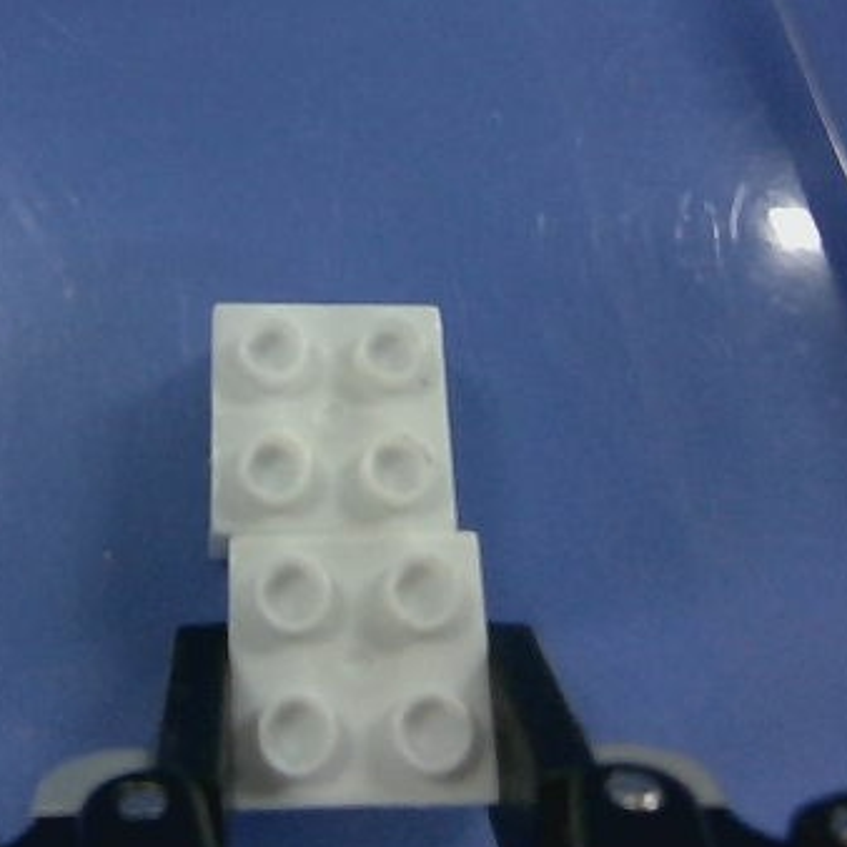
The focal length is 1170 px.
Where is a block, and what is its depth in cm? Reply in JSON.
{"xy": [359, 697], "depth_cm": 14.1}
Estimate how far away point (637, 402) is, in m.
0.182
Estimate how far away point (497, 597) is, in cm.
16.9
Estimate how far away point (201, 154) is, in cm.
19.5
